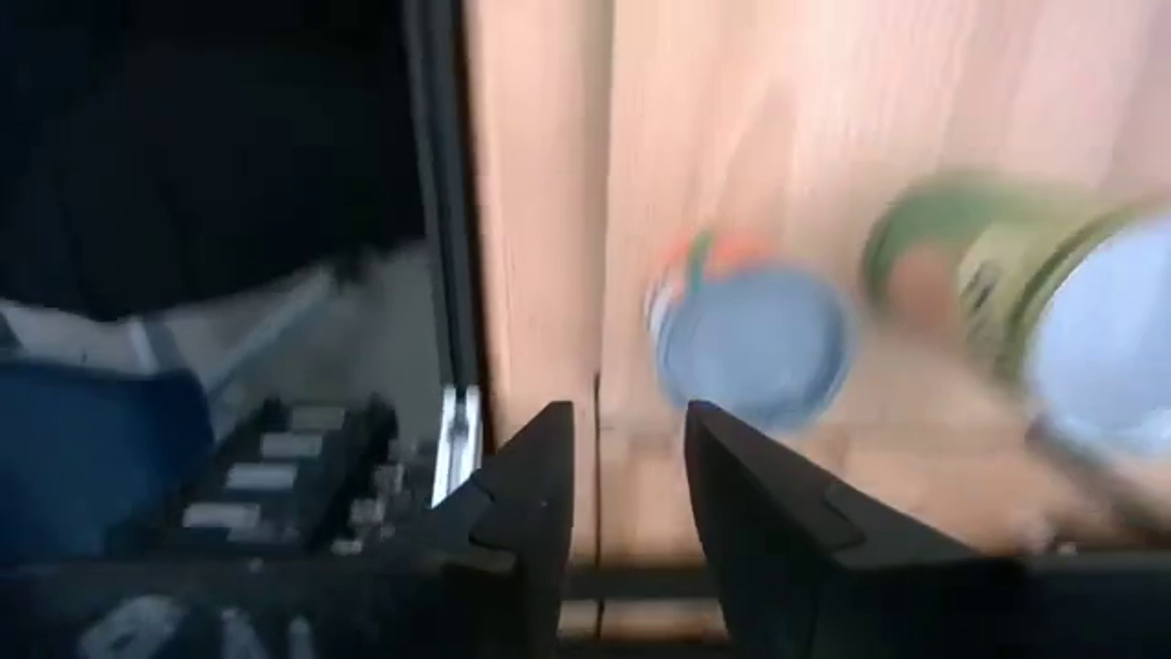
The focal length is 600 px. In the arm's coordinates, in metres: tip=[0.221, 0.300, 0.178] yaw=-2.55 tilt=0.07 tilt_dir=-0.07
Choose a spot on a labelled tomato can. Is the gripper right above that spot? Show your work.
Labelled tomato can: at (751, 328)
Spot straight below the gripper: (631, 267)
Offset right in the picture ≈ 0.037 m
Offset up in the picture ≈ -0.007 m
Picture right, in the arm's axes = (cos(yaw), sin(yaw)) = (cos(-2.55), sin(-2.55)) = (-0.830, -0.558)
Picture up, in the arm's axes = (-sin(yaw), cos(yaw)) = (0.558, -0.830)
Move = offset right * picture right + offset up * picture up = 0.037 * (-0.830, -0.558) + (-0.007) * (0.558, -0.830) = (-0.035, -0.015) m
Goal = tip + move = (0.221, 0.300) + (-0.035, -0.015) = (0.186, 0.285) m
Distance to move = sqrt((-0.035)^2 + (-0.015)^2) = 0.038 m
Lined up (within 0.02 m)? 0.038 >= 0.02, so no
